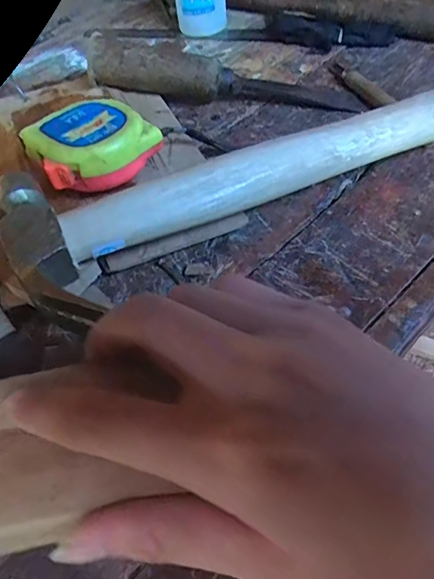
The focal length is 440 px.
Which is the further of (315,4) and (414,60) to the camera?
(315,4)

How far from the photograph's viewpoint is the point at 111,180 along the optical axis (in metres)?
0.273

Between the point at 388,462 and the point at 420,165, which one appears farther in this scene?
the point at 420,165

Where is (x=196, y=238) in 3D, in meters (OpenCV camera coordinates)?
(-0.013, -0.031, 0.271)

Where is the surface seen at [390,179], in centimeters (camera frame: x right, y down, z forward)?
(12.1, -7.7, 30.9)

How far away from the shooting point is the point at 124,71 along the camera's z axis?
35.3 cm

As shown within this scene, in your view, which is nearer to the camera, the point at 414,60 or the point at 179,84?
the point at 179,84

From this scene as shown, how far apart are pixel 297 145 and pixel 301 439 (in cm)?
19.3

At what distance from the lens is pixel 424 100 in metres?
0.298

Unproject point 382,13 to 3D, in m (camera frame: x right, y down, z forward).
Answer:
(0.163, -0.272, 0.438)

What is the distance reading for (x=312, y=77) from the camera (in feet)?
1.315

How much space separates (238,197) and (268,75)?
8.76 inches

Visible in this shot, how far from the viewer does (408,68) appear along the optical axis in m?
0.405

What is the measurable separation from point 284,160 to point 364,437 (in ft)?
0.574

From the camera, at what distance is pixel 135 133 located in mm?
271

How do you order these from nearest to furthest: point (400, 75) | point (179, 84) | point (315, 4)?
point (179, 84) → point (400, 75) → point (315, 4)

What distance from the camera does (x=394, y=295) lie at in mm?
249

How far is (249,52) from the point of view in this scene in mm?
433

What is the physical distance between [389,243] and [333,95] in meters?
0.173

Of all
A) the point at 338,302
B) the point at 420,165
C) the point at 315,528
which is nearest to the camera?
the point at 315,528

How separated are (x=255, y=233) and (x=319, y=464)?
7.19 inches

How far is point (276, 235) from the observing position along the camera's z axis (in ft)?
0.916

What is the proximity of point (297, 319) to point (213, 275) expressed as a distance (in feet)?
0.391
